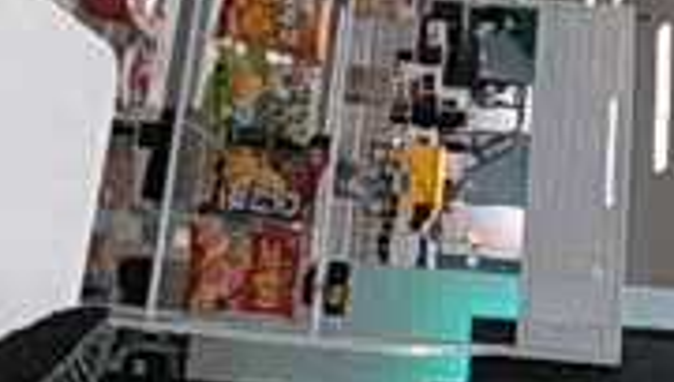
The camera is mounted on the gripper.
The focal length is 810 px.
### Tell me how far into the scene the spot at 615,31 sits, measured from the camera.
around 61.5 in

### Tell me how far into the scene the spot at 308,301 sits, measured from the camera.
around 59.3 in

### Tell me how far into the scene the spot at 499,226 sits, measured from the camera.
around 199.4 in

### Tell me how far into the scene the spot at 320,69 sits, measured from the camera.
around 65.6 in

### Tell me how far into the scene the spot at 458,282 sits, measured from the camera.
around 92.7 in

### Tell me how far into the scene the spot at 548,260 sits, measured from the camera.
around 60.5 in

